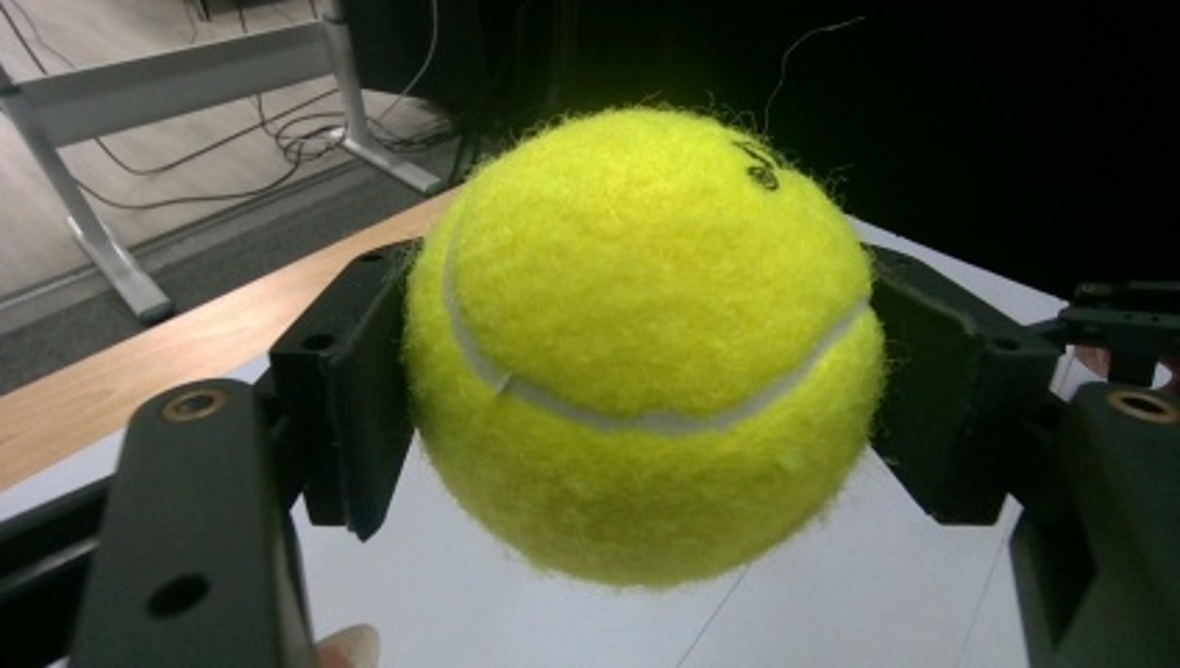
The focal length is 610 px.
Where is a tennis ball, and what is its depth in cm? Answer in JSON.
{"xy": [644, 346], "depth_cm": 7.4}
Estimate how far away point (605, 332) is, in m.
0.074
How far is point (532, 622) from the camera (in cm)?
26.6
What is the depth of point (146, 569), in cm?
5.2
